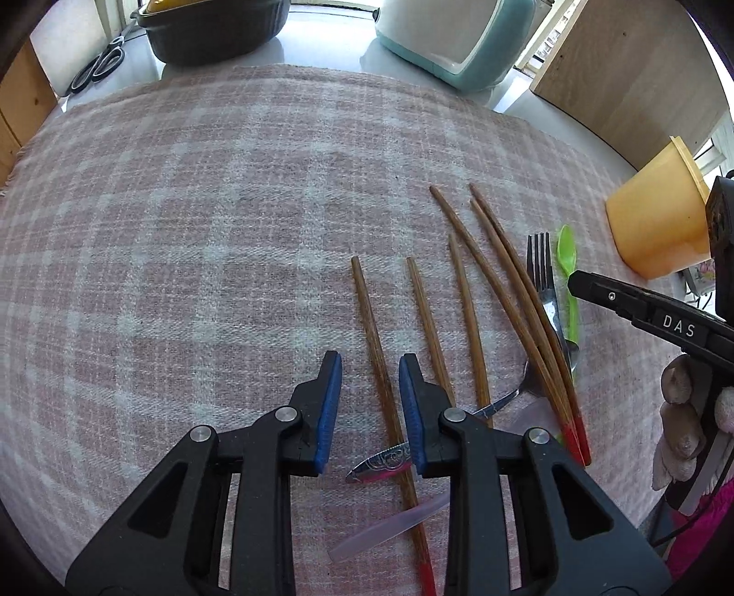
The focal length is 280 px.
- Report the depth value at the spot at (248, 107). [mm] Answer in JSON.
- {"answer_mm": 159}
- Report the depth value at the spot at (375, 132). [mm] Answer in JSON.
- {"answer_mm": 174}
- Report the depth value at the spot at (166, 233). [mm] Answer in JSON.
- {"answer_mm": 123}
- Report the depth value at the spot at (274, 292). [mm] Answer in JSON.
- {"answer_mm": 129}
- Report the depth value at the spot at (591, 366). [mm] Answer in JSON.
- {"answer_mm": 164}
